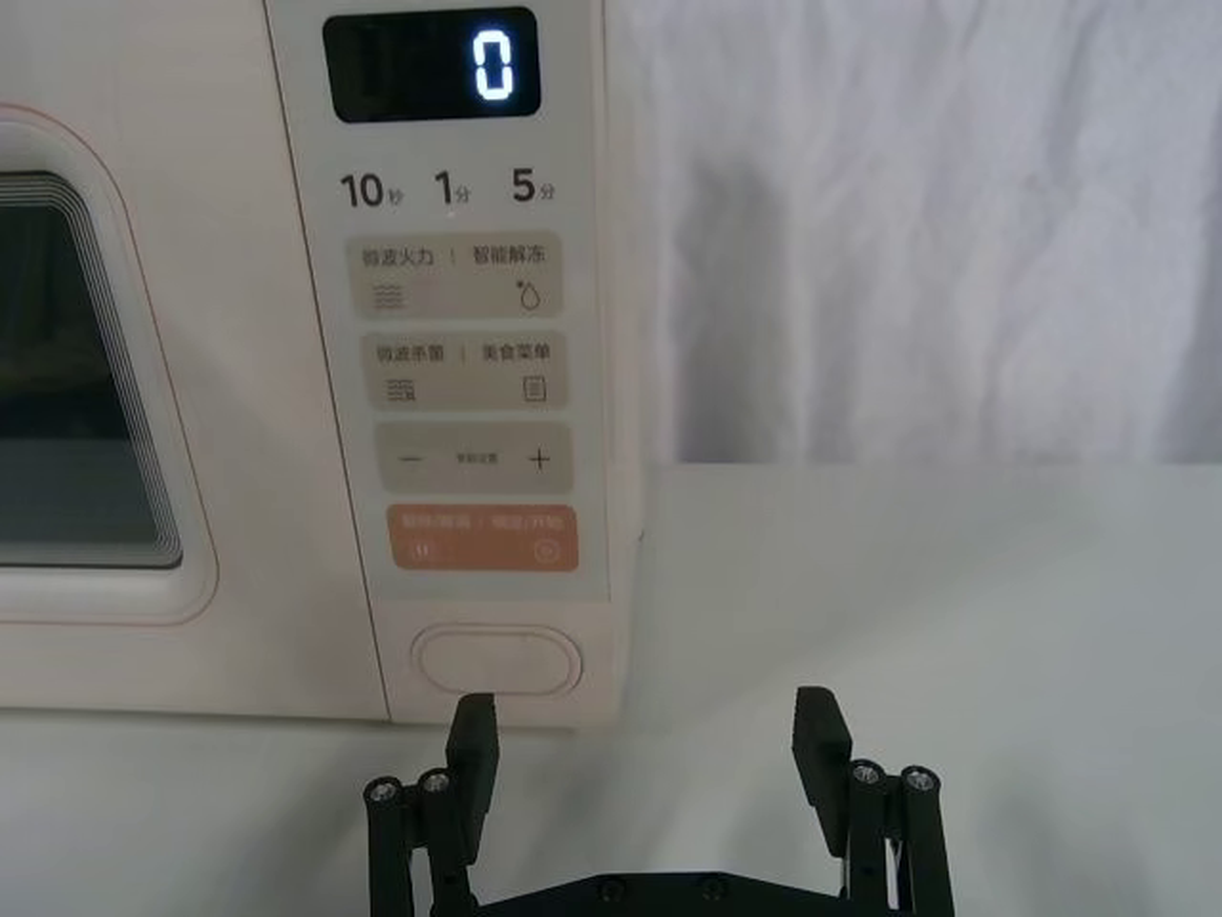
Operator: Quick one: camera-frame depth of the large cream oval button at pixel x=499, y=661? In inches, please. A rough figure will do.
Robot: It's roughly 10 inches from the lens.
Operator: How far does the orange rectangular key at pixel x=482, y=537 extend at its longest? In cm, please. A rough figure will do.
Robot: Somewhere around 6 centimetres.
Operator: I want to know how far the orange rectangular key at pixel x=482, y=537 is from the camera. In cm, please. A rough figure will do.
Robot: The depth is 23 centimetres.
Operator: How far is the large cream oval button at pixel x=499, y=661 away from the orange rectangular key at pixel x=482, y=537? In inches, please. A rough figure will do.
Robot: My estimate is 2 inches.
